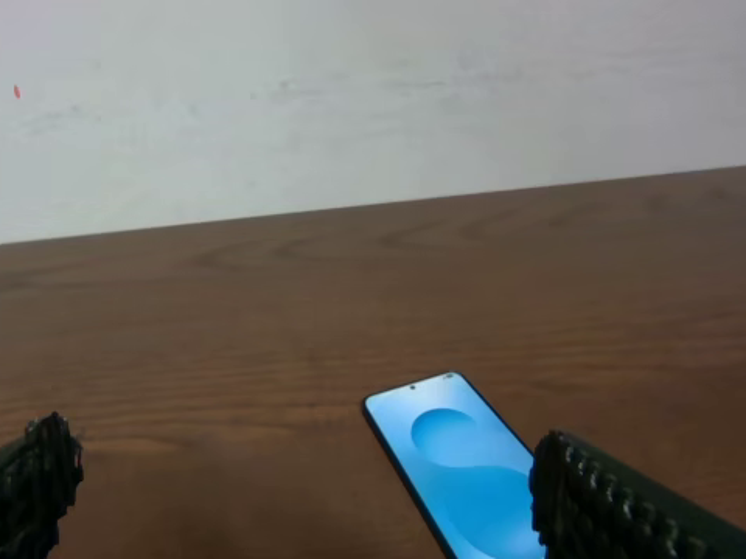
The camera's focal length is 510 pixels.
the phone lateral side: right
